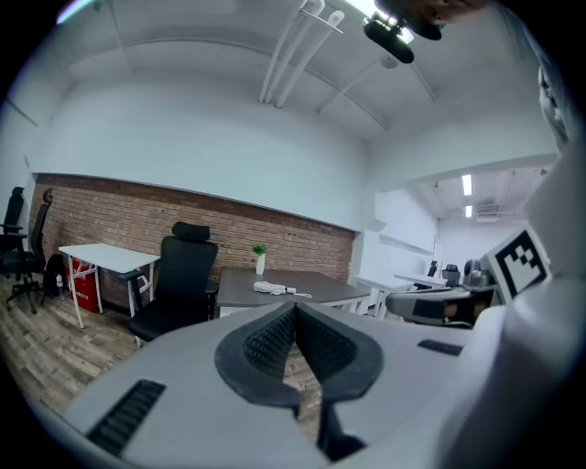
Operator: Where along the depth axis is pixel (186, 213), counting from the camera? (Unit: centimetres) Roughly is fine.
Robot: 118
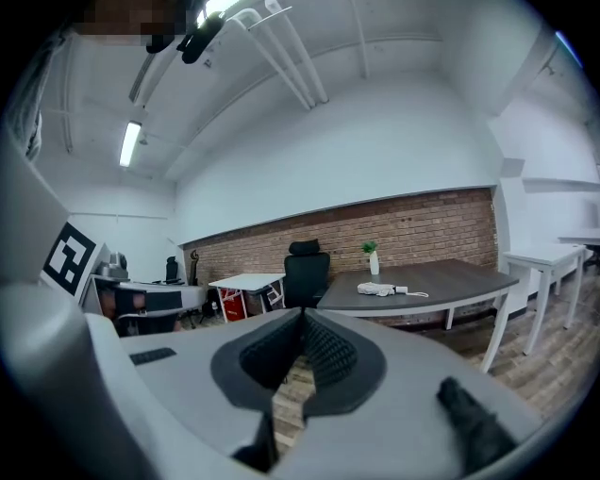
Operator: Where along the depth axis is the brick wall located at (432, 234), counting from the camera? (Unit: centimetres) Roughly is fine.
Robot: 108
